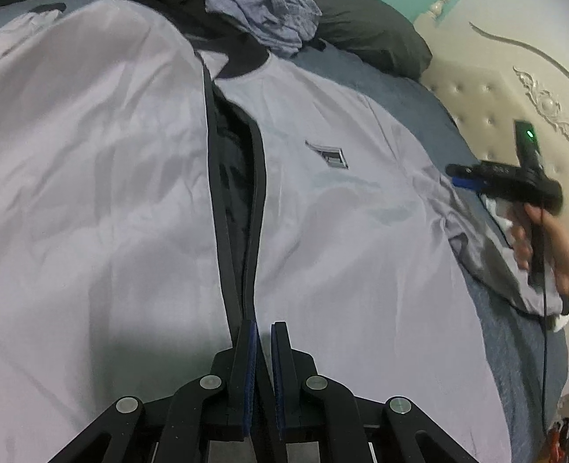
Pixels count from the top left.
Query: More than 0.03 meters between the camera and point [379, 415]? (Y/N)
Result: Y
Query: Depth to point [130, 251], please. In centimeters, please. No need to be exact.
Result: 11 centimeters
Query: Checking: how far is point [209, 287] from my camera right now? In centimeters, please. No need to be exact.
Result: 14 centimeters
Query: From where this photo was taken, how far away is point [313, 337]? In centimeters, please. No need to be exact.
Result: 15 centimeters
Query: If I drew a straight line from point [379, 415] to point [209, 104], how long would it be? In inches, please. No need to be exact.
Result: 9 inches
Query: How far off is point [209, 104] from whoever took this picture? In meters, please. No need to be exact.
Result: 0.20 meters
